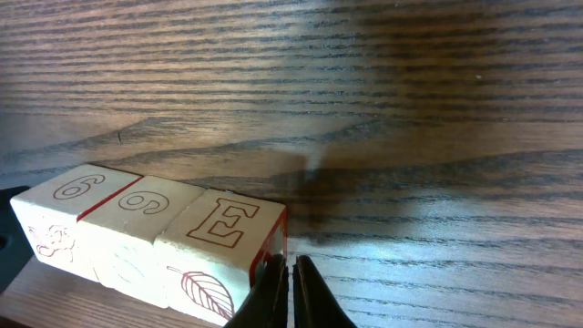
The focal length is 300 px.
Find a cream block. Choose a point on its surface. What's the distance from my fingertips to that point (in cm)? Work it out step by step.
Where the fingertips would meet: at (288, 271), depth ≈ 9.5 cm
Cream block: at (120, 228), depth ≈ 8.9 cm
Forward = object depth - fingertip depth = 8.9 - 9.5 = -0.6 cm
Right of the fingertips ≈ -5.1 cm
Down from the fingertips ≈ -1.5 cm
Distance = √(forward² + right² + down²) = √((-0.6)² + (-5.1)² + (-1.5)²) = 5.3 cm
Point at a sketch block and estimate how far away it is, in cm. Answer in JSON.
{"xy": [53, 204], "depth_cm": 9.8}
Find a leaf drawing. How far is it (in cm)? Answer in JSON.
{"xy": [205, 291], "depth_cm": 8.6}
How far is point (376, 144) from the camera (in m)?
0.08
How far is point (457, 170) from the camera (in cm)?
7.9
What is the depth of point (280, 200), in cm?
10.2
